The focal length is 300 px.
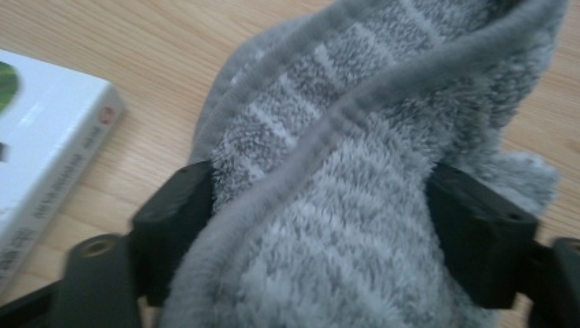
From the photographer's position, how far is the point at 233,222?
7.4 cm

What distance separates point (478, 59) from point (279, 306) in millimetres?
84

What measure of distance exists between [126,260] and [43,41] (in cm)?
13.0

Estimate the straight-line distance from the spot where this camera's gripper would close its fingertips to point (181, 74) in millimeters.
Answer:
77

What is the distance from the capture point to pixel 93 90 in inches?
4.10

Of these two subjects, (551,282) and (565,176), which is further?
(565,176)

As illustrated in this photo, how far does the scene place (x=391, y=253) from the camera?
7.5cm

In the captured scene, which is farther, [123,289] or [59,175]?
[59,175]

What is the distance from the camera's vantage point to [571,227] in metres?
0.121

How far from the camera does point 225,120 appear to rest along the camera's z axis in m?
0.090

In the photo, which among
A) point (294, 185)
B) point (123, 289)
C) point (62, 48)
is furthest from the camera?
point (62, 48)

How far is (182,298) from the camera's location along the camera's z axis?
0.209ft

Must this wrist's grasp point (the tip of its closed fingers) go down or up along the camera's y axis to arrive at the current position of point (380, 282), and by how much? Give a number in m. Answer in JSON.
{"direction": "down", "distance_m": 0.020}

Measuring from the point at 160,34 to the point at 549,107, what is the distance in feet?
0.642

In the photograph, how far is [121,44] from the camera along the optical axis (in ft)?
0.442

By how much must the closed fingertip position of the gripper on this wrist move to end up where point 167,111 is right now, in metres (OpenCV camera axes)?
(-0.059, -0.030, 0.010)

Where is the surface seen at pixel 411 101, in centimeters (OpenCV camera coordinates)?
(3.6, -1.8, 8.6)

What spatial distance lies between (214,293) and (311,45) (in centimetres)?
7.1

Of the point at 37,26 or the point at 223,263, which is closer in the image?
the point at 223,263

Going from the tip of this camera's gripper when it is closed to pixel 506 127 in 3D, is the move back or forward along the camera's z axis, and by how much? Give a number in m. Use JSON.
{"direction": "forward", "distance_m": 0.028}

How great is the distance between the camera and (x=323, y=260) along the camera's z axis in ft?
0.229

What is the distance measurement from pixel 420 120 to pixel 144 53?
120mm

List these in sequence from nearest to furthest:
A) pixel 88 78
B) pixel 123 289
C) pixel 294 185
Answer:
pixel 123 289 → pixel 294 185 → pixel 88 78

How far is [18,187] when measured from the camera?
0.285 feet

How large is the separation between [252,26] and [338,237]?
4.70 inches

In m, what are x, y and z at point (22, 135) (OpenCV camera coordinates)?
(-0.085, -0.009, 0.094)

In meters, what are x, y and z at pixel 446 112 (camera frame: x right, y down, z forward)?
(0.047, -0.015, 0.087)
